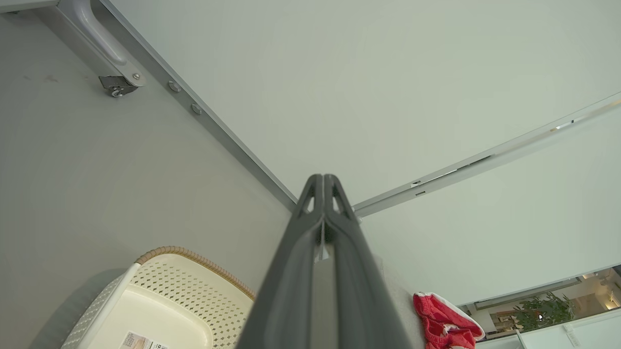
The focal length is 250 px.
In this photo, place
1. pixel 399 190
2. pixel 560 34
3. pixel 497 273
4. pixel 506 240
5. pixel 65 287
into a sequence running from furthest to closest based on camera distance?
pixel 497 273
pixel 506 240
pixel 399 190
pixel 560 34
pixel 65 287

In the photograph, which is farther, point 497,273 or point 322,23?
point 497,273

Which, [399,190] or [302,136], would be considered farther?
[399,190]

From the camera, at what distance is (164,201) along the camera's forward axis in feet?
1.829

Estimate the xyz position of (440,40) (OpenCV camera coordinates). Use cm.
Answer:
(30.7, -31.8, 56.6)

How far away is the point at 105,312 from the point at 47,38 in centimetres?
57.1

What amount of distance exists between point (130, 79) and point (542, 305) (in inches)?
209.39

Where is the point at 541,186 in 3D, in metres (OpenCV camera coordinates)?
(0.785, 0.043, 0.805)

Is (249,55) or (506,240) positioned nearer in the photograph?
(249,55)

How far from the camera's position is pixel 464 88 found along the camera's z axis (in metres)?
0.633

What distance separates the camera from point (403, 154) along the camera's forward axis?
2.538 feet

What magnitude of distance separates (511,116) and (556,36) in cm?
21.3

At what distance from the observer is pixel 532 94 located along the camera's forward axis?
62.5cm

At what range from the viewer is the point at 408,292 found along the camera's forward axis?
660mm

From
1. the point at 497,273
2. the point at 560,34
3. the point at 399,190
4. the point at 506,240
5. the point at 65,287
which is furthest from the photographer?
the point at 497,273

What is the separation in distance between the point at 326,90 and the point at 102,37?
0.499 metres

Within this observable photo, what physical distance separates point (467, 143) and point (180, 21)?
2.755 ft

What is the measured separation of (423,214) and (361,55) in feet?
2.050

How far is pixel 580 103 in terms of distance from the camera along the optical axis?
0.621m

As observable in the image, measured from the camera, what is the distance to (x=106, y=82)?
504 millimetres

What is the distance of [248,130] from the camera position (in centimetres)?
74.1

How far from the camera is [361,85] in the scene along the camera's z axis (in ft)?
2.116

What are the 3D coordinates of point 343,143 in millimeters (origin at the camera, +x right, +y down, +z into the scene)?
(102, -95, 758)
